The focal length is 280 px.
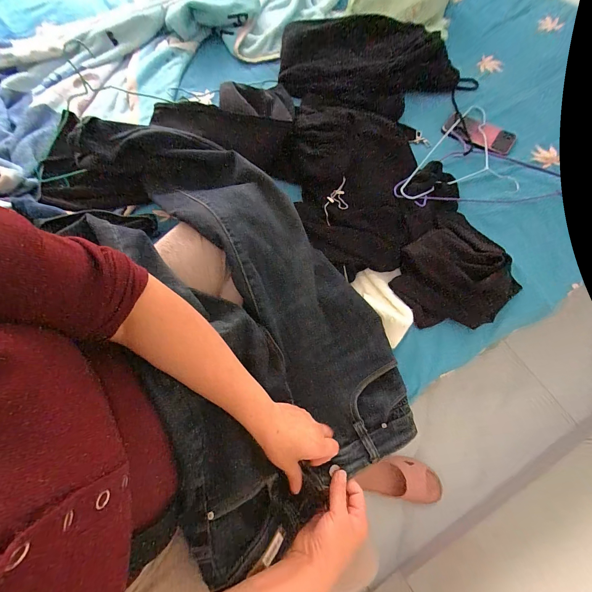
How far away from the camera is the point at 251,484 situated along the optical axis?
366 millimetres

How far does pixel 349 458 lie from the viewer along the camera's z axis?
16.04 inches

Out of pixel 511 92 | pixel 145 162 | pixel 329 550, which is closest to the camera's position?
pixel 329 550

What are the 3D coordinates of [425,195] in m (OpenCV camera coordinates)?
(0.270, -0.210, 0.586)

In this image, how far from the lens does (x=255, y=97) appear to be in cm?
77.2

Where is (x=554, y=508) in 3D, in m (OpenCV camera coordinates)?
(0.555, 0.456, 0.603)

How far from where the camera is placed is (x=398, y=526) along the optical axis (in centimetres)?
83.9

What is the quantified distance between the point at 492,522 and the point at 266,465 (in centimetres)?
66.1

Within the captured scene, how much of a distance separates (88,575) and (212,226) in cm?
41.1

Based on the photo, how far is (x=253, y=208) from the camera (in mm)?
507

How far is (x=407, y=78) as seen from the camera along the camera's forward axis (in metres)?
0.72

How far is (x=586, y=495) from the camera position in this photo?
1.903ft

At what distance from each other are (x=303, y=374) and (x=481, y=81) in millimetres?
888

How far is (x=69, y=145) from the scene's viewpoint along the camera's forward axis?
62.1 cm

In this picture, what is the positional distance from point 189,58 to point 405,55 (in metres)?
0.63

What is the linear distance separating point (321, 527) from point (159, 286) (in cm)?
33.9

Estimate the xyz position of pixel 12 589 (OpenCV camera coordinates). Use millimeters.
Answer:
(-192, 199, 190)

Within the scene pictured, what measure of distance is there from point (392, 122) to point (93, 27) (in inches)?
37.46

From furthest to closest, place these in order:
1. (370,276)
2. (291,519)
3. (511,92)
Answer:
(511,92), (370,276), (291,519)

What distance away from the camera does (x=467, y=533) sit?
685 millimetres

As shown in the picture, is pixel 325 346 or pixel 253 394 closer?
pixel 253 394

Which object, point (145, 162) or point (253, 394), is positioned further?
point (145, 162)

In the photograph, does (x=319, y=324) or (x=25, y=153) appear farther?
(x=25, y=153)
